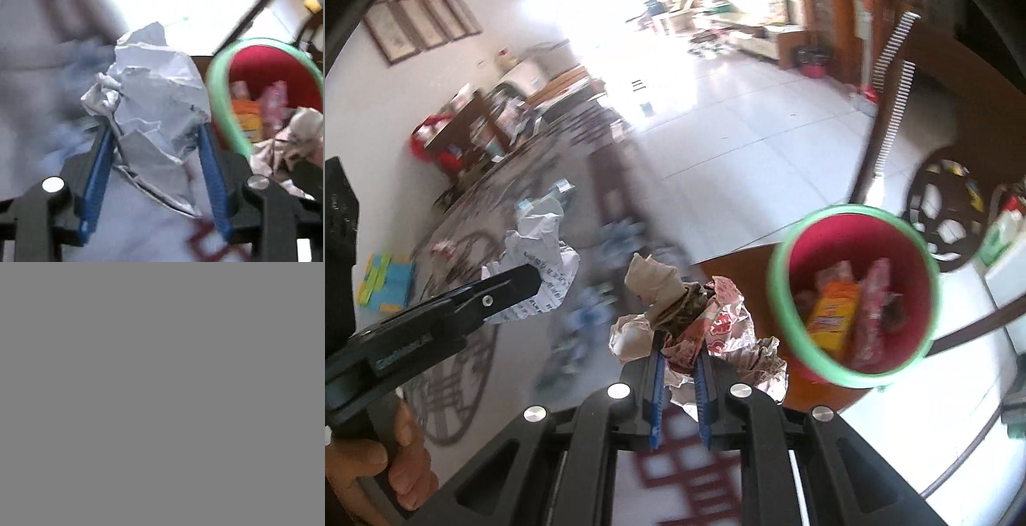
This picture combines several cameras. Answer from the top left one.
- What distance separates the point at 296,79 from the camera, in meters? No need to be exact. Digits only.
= 0.48
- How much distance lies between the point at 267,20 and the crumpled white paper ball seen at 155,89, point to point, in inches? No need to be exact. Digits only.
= 63
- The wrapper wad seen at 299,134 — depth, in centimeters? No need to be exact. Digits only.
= 15
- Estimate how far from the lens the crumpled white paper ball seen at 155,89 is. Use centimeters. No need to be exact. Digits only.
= 12
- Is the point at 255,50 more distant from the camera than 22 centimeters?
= Yep
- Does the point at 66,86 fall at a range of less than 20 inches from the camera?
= Yep
